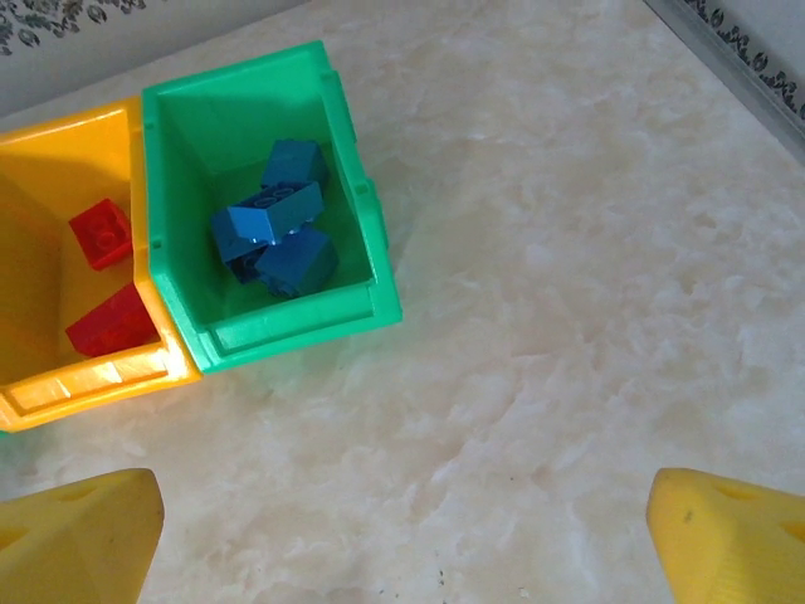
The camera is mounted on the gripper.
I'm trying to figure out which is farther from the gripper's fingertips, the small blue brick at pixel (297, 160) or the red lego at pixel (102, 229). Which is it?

The red lego.

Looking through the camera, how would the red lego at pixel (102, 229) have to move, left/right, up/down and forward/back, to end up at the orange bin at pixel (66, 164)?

2.0 cm left, 4.3 cm up and 0.8 cm back.

